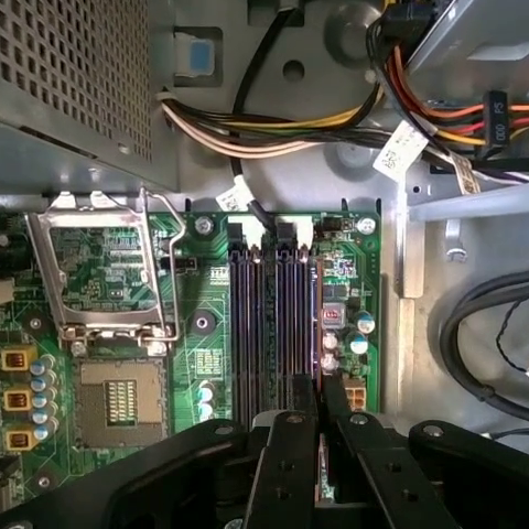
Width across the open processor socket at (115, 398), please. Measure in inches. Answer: 1.6 in
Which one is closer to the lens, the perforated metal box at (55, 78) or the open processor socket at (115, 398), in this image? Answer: the perforated metal box
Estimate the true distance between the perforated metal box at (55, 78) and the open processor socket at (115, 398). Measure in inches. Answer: 5.9 in
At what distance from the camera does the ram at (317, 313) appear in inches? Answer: 7.6 in
